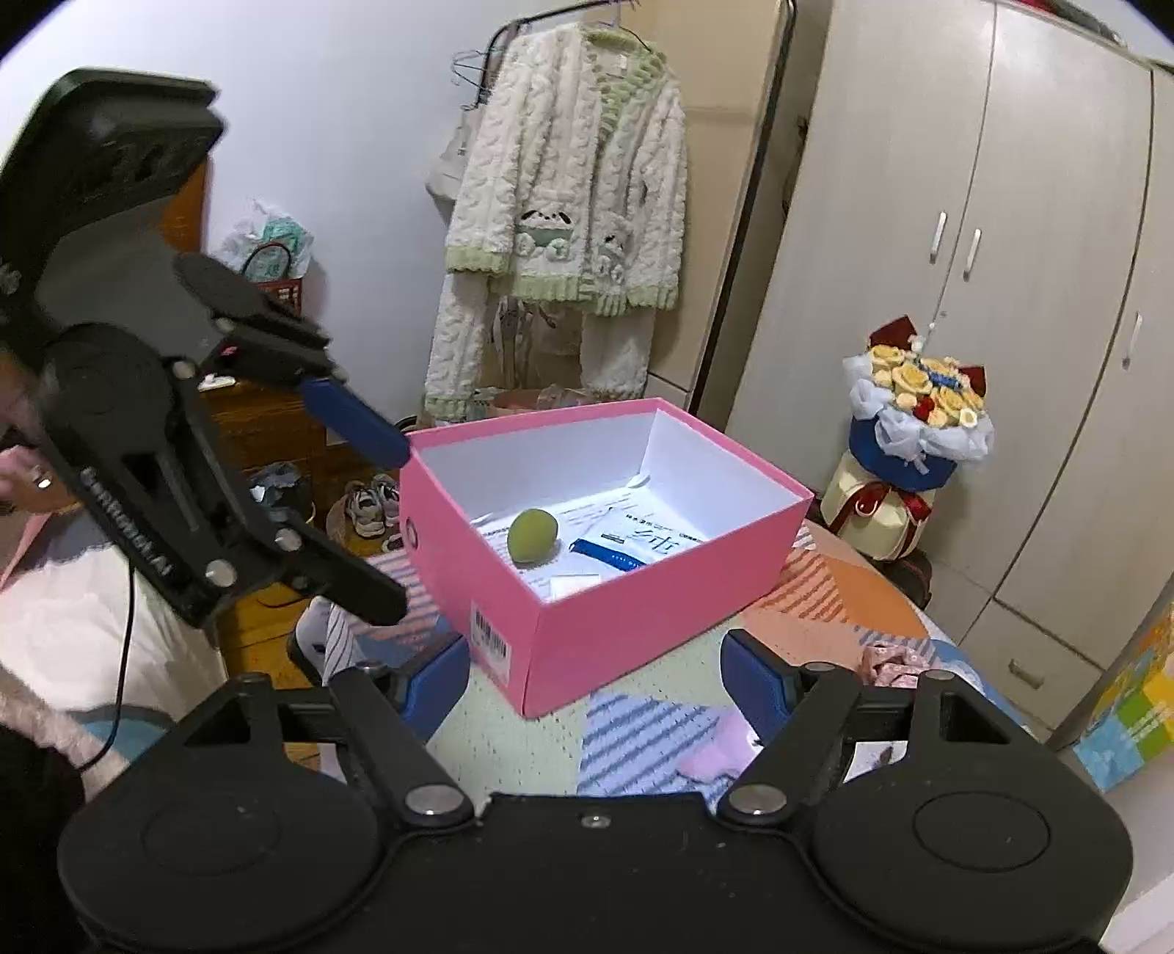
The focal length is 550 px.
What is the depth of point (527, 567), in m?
0.462
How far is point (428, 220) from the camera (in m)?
1.413
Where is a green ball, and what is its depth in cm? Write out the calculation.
Pixel: (531, 536)
Edges: (531, 509), (534, 567)
Apparent size = sqrt((534 - 531)^2 + (567 - 509)^2) = 58 px
Real size ≈ 4.9 cm
Distance = focal length * real size / apparent size = 550 * 4.9 / 58 = 46.5 cm
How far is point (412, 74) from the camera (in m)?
1.082
